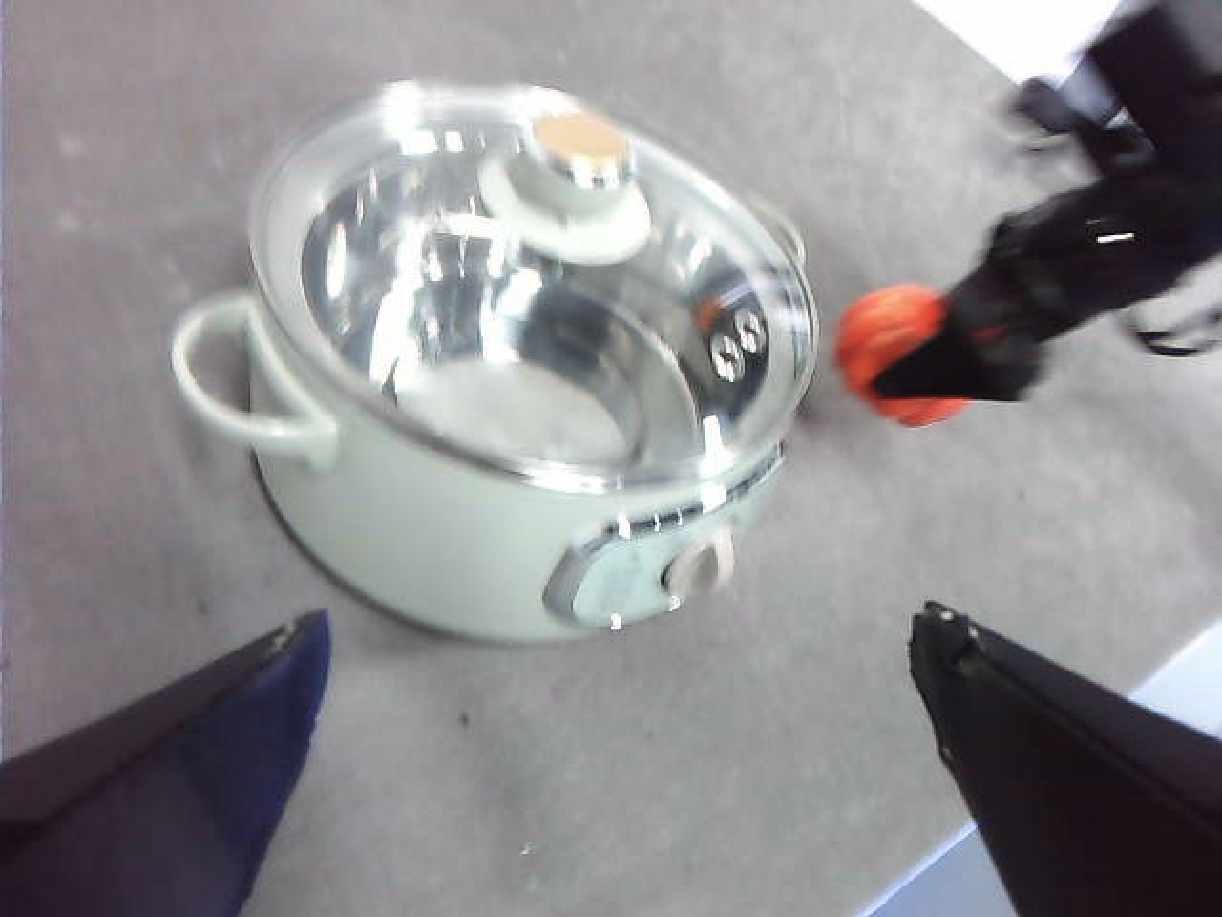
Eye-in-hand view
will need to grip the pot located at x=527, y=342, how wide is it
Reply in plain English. roughly 9.0 inches
